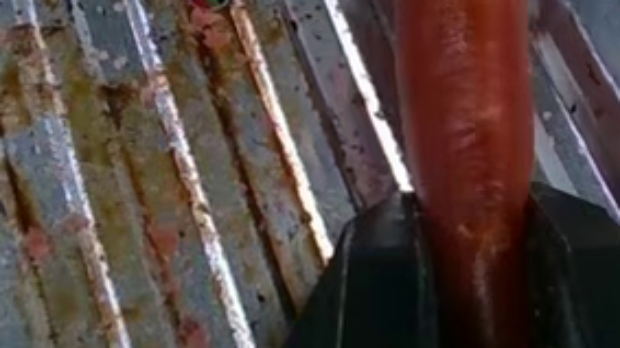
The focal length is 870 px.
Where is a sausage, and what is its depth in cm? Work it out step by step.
Position in the image: (465, 60)
Edges: (403, 126), (532, 123)
Size in the image = √((532 − 403)² + (126 − 123)²) = 129 px
Physical size ≈ 1.5 cm
Depth = focal length × physical size ÷ size in the image = 870 × 1.5 ÷ 129 = 10.1 cm
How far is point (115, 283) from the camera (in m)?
0.10
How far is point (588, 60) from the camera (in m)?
0.12
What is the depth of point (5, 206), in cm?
10.0
